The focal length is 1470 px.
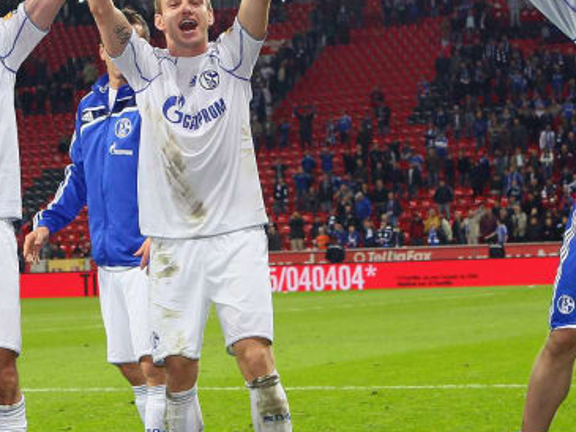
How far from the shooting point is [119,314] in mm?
8301

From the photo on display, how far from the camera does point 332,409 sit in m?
11.9

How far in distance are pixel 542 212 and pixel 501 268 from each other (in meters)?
2.99

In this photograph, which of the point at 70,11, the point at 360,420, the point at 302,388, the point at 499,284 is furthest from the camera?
the point at 70,11

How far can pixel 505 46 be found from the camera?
1512 inches

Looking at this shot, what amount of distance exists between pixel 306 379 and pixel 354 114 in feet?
83.4

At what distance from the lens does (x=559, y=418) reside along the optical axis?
35.4 ft

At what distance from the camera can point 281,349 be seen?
57.3ft

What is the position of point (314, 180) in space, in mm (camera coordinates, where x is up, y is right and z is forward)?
(856, 636, 35575)

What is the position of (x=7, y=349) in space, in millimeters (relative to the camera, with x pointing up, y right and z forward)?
(-599, -1257, 6540)

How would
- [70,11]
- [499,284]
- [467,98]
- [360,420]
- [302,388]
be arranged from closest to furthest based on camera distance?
[360,420] → [302,388] → [499,284] → [467,98] → [70,11]

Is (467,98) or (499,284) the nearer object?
(499,284)

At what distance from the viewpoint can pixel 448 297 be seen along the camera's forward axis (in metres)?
26.2

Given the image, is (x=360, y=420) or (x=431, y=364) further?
(x=431, y=364)

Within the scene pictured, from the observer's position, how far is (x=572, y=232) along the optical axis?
692cm

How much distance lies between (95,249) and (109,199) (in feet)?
0.99

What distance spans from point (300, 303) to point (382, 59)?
52.8 feet

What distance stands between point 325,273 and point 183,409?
23539 mm

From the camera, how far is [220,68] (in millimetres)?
6995

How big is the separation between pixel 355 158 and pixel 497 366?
2134 centimetres

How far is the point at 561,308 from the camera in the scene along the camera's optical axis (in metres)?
6.82

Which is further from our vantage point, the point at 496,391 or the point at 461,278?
the point at 461,278

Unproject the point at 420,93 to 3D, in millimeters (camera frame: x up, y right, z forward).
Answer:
(3189, 3433, 38698)
